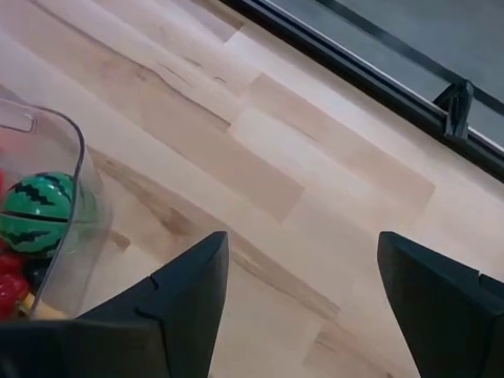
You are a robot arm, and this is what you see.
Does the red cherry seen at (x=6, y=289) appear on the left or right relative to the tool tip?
Left
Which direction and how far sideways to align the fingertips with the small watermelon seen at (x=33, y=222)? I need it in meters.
0.175 meters to the left
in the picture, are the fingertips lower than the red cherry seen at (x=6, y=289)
No
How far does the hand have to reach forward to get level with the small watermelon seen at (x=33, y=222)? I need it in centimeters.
10.6 centimeters
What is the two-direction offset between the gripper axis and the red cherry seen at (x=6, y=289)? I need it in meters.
0.194 meters to the left / 0.089 meters down
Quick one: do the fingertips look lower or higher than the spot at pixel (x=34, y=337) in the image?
Higher
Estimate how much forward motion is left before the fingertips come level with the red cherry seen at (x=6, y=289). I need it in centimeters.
9.2 centimeters
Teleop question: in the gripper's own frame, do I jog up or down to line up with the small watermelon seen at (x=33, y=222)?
Down
